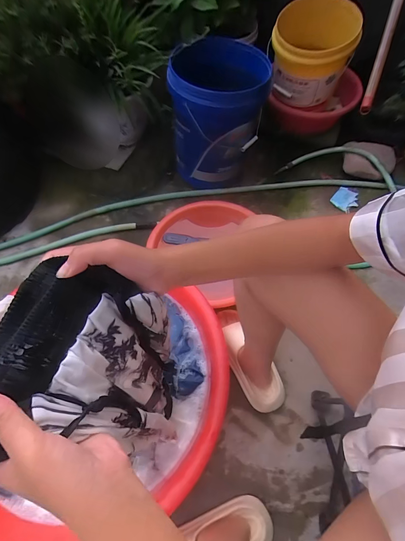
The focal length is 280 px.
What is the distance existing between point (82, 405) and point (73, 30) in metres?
1.052

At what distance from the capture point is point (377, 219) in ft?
0.938

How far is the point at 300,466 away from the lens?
0.630 metres

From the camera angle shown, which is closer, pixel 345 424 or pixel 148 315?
pixel 148 315

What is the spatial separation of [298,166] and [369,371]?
0.841 meters

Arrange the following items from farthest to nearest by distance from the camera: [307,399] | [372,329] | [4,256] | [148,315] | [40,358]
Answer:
[4,256], [307,399], [372,329], [148,315], [40,358]

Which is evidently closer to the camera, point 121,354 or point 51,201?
point 121,354

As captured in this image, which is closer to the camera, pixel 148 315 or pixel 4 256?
pixel 148 315

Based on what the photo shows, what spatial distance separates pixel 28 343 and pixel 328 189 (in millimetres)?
1062

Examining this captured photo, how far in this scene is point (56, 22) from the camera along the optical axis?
0.819m

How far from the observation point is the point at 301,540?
22.33 inches

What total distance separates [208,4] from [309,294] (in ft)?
3.116

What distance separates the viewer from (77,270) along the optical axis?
241 mm

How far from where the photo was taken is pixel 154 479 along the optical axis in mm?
545

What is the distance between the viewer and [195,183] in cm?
104.9

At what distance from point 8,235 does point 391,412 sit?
1.181 m

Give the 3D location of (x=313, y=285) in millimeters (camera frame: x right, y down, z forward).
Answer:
(160, 21, 410)

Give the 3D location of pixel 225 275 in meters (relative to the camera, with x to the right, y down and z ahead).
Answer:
(0.025, 0.005, 0.312)

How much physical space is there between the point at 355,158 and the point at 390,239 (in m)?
0.896

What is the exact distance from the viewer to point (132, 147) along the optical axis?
1.132 meters

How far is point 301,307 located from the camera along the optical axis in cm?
43.3

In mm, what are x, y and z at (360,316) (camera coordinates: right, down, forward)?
(240, 69, 433)

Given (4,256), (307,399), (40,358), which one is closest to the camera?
(40,358)
